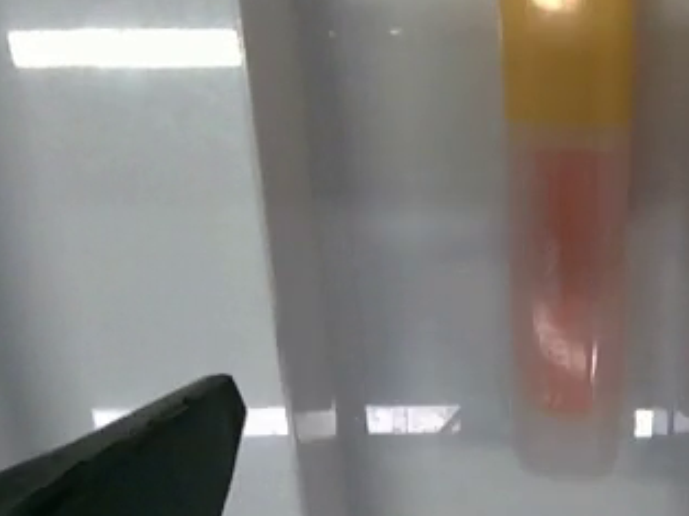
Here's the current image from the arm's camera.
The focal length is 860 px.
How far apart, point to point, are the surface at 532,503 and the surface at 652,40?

I'd say 4.2 inches.

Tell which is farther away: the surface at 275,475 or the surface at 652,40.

Probably the surface at 275,475.

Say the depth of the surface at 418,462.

Somewhere near 7.6 inches.

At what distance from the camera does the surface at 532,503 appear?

I'd say 7.6 inches.

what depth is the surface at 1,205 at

Roughly 7.5 inches.

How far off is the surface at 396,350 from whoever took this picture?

About 7.3 inches.

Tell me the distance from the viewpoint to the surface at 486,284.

It's roughly 6.9 inches from the lens.

